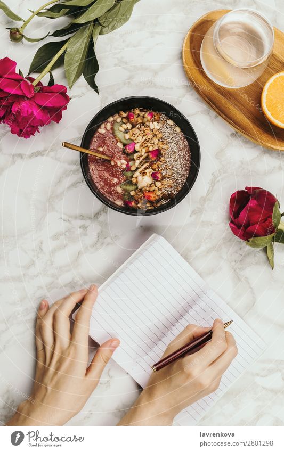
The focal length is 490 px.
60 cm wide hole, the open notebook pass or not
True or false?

True

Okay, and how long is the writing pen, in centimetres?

13.4 cm

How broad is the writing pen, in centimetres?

1.2 cm

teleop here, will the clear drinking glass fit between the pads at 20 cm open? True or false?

True

